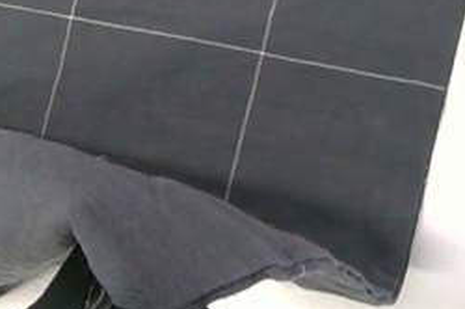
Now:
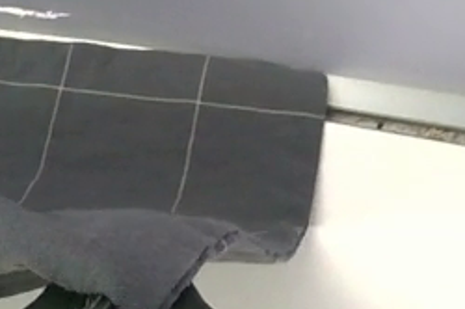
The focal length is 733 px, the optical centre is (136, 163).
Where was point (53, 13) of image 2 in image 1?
out of view
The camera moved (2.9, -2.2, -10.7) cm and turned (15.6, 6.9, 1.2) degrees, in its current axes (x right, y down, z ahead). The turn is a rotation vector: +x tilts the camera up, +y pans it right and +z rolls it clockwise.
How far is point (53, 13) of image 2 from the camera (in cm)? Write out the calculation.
Same point in image 1: out of view, so can't triangulate
Estimated depth ≈ 46.6 cm
